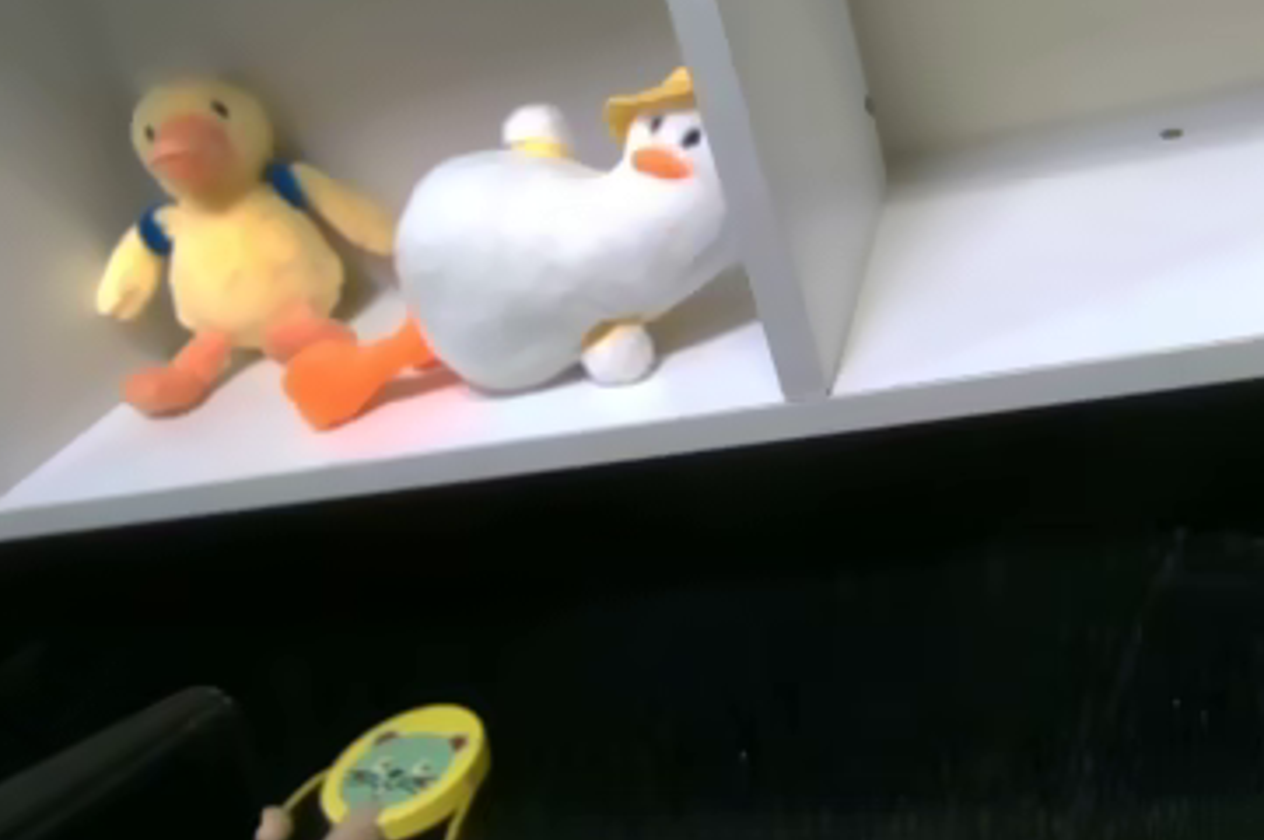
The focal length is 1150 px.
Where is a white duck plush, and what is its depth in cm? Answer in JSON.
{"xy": [551, 253], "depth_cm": 34.4}
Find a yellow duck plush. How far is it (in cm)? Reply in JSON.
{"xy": [232, 239], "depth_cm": 45.0}
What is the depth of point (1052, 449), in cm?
42.4
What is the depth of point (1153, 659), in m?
0.323
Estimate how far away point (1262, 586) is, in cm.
33.7
